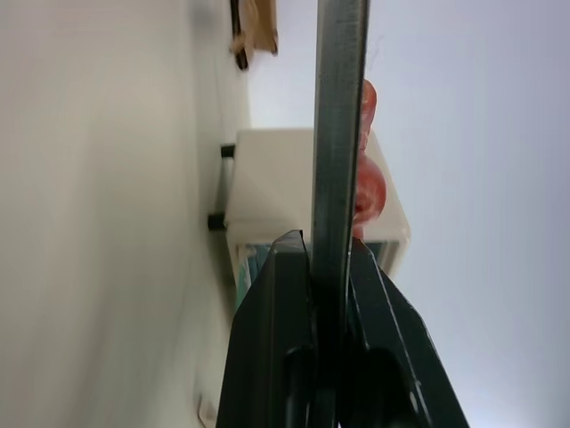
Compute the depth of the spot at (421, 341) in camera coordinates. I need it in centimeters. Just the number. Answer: 5.8
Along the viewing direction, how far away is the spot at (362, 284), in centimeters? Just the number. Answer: 6.6
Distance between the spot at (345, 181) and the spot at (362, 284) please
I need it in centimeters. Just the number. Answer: 2.1
